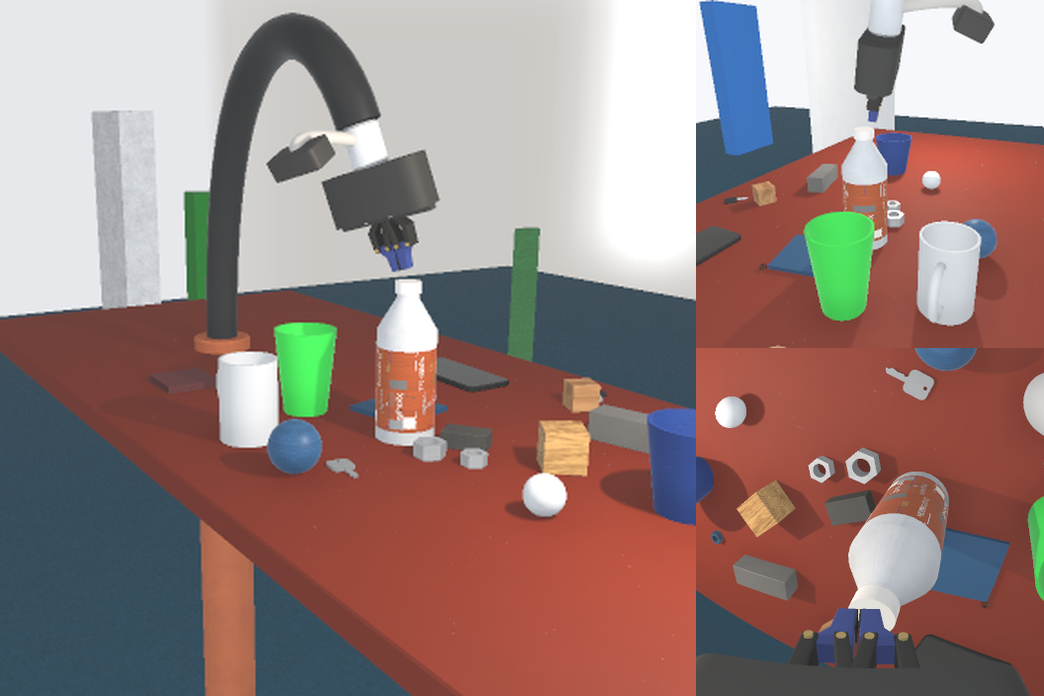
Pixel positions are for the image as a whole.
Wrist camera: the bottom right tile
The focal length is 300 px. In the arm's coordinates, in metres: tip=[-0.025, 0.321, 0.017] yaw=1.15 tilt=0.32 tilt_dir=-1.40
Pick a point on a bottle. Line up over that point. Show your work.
Bottle: pixel (900, 546)
Where the gripper would land: (867, 599)
Gap right in the image ≈ 0.010 m
Gap up in the image ≈ 0.012 m
Image right, in the arm's axes = (cos(yaw), sin(yaw)) = (cos(1.15), sin(1.15)) = (0.408, 0.913)
Image up, in the arm's axes = (-sin(yaw), cos(yaw)) = (-0.913, 0.408)
Move = gap right · image right + gap up · image up = 0.010 · (0.408, 0.913) + 0.012 · (-0.913, 0.408) = (-0.007, 0.014) m
Target = tip + move = (-0.025, 0.321) + (-0.007, 0.014) = (-0.032, 0.335) m
Length of the move = √((-0.007)² + 0.014²) = 0.016 m
Lined up before the move (within 0.02 m)? 0.016 < 0.02, so yes
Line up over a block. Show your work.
Block: pixel (850, 507)
Where the gripper would land: (867, 599)
Gap right in the image ≈ -0.070 m
Gap up in the image ≈ -0.022 m (measured parallel to the ground, though from here the point appears above the landing spot)
Image right, in the arm's axes = (cos(yaw), sin(yaw)) = (cos(1.15), sin(1.15)) = (0.408, 0.913)
Image up, in the arm's axes = (-sin(yaw), cos(yaw)) = (-0.913, 0.408)
Move = gap right · image right + gap up · image up = -0.070 · (0.408, 0.913) + (-0.022) · (-0.913, 0.408) = (-0.008, -0.073) m
Target = tip + move = (-0.025, 0.321) + (-0.008, -0.073) = (-0.033, 0.248) m
Length of the move = √((-0.008)² + (-0.073)²) = 0.073 m
Lined up before the move (within 0.02 m)? 0.073 ≥ 0.02, so no
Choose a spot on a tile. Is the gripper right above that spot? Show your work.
Tile: pixel (970, 564)
Where the gripper would land: (867, 599)
Gap right in the image ≈ 0.071 m
Gap up in the image ≈ -0.085 m (measured parallel to the ground, though from here the point appears above the landing spot)
Image right, in the arm's axes = (cos(yaw), sin(yaw)) = (cos(1.15), sin(1.15)) = (0.408, 0.913)
Image up, in the arm's axes = (-sin(yaw), cos(yaw)) = (-0.913, 0.408)
Move = gap right · image right + gap up · image up = 0.071 · (0.408, 0.913) + (-0.085) · (-0.913, 0.408) = (0.107, 0.030) m
Target = tip + move = (-0.025, 0.321) + (0.107, 0.030) = (0.082, 0.351) m
Length of the move = √(0.107² + 0.030²) = 0.111 m
Lined up (within 0.02 m)? 0.111 ≥ 0.02, so no
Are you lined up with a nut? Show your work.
Nut: pixel (857, 471)
Where the gripper would land: (867, 599)
Gap right in the image ≈ -0.066 m
Gap up in the image ≈ 0.018 m
Image right, in the arm's axes = (cos(yaw), sin(yaw)) = (cos(1.15), sin(1.15)) = (0.408, 0.913)
Image up, in the arm's axes = (-sin(yaw), cos(yaw)) = (-0.913, 0.408)
Move = gap right · image right + gap up · image up = -0.066 · (0.408, 0.913) + 0.018 · (-0.913, 0.408) = (-0.043, -0.053) m
Target = tip + move = (-0.025, 0.321) + (-0.043, -0.053) = (-0.068, 0.268) m
Length of the move = √((-0.043)² + (-0.053)²) = 0.068 m
Lined up (within 0.02 m)? 0.068 ≥ 0.02, so no
